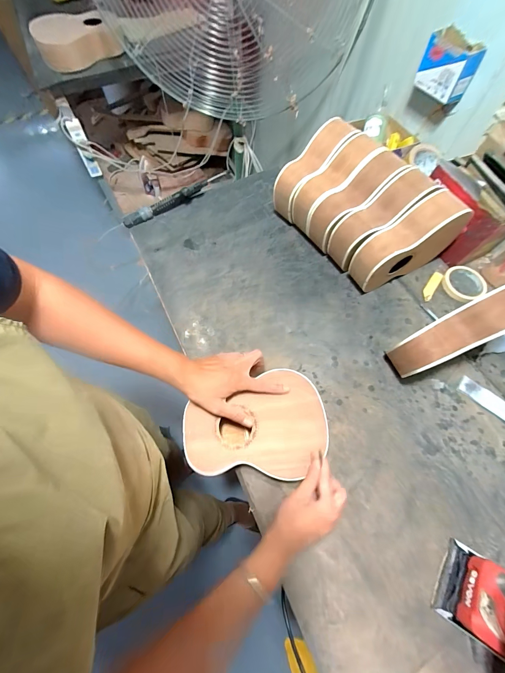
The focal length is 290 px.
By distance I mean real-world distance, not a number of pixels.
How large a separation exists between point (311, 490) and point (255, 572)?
0.12m

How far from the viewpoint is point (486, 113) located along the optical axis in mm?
620

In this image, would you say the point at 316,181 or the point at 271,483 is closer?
the point at 271,483

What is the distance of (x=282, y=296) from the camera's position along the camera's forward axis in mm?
656

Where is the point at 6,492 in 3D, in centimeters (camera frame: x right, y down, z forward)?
(-13.6, 8.6, 15.8)

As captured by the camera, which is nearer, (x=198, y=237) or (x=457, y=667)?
(x=457, y=667)

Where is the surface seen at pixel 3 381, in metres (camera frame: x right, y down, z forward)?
(-0.167, 0.030, 0.192)

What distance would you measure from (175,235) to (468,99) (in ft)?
2.44

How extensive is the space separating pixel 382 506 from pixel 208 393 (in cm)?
36.4

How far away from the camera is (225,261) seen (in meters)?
0.69

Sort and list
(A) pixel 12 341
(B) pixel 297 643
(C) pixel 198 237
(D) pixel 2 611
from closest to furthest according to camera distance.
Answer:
(D) pixel 2 611 → (A) pixel 12 341 → (B) pixel 297 643 → (C) pixel 198 237

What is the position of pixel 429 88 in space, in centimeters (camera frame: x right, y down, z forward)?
(40.6, -56.9, 65.1)

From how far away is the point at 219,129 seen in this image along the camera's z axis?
1.63 metres

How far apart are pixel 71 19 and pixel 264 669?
2.41m

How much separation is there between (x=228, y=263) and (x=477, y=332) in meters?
0.51

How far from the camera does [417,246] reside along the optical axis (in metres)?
0.56

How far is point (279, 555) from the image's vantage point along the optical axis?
0.37 meters

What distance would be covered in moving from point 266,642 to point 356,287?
132.4cm

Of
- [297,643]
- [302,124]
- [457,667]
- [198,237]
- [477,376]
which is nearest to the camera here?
[457,667]

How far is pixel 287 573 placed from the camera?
0.45 m

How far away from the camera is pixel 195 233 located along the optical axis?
722mm

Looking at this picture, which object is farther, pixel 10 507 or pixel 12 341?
pixel 12 341

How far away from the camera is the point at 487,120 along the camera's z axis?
0.62m
